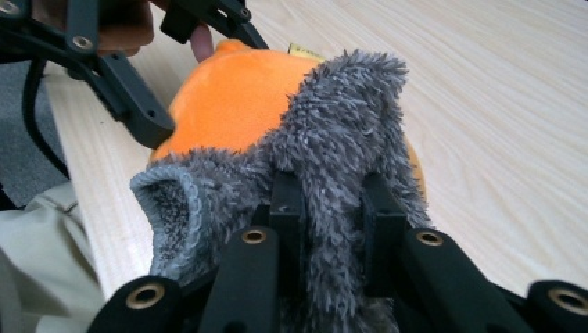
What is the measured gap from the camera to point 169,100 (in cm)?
26.4

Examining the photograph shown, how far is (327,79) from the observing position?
0.298ft

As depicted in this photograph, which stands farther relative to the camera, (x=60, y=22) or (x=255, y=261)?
(x=60, y=22)

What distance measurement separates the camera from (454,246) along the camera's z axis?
0.065 m

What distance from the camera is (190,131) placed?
128 mm

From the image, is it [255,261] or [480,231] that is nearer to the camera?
[255,261]

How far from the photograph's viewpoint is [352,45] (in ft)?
1.043

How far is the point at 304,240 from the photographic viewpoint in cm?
8.1

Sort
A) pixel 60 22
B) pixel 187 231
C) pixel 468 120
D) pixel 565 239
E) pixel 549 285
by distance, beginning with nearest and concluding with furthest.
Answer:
pixel 549 285 < pixel 187 231 < pixel 60 22 < pixel 565 239 < pixel 468 120

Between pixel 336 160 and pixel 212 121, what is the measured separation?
2.58 inches

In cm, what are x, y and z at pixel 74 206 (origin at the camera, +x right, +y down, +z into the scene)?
(-22.8, 4.1, 31.1)

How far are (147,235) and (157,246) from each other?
0.335 feet

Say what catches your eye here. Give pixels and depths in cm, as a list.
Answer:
- ball [214,104]: 13.7 cm
- cloth [340,139]: 8.6 cm

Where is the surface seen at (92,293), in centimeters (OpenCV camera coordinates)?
(-18.1, 11.5, 26.9)

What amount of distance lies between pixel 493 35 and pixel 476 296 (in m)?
0.382

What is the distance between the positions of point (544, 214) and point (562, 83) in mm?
162

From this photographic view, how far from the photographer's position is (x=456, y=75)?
292 mm

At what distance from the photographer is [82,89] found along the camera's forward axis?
0.885ft
